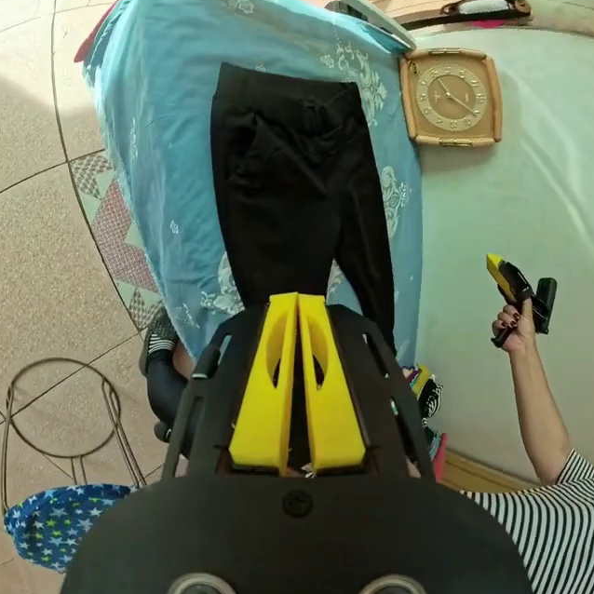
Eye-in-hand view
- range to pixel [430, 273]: 1.79 m
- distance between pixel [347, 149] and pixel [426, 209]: 0.94 m
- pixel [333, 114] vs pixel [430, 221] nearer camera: pixel [333, 114]
